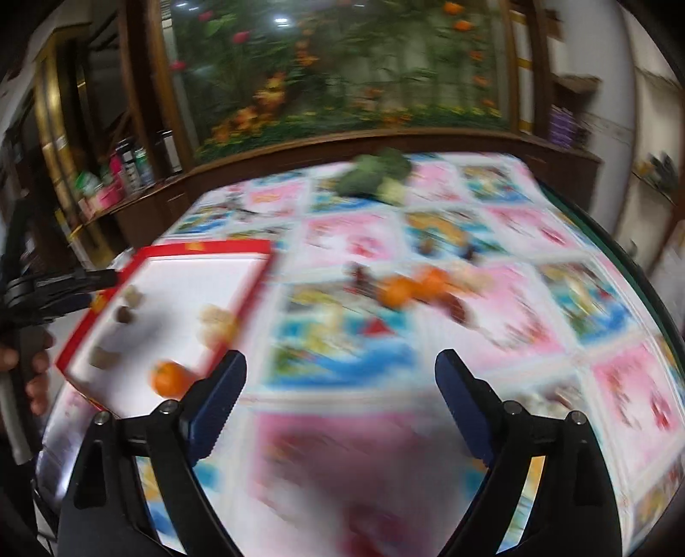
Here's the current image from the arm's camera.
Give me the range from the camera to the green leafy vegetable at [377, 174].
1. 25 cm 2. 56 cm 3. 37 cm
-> 3
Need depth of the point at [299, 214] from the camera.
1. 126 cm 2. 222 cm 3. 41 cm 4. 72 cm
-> 3
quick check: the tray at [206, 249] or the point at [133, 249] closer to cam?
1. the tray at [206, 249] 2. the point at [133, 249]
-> 1
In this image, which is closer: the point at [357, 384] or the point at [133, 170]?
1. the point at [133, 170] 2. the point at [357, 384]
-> 2
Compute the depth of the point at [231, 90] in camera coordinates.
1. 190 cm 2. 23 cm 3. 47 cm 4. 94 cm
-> 4
